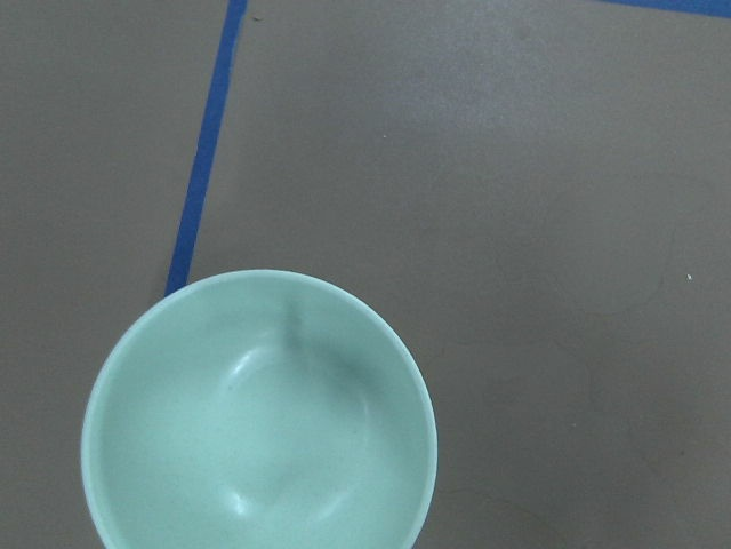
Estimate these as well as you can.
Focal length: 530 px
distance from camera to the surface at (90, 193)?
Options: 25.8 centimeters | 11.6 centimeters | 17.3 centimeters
25.8 centimeters
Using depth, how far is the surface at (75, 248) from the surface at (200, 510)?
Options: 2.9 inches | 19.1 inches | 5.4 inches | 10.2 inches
5.4 inches
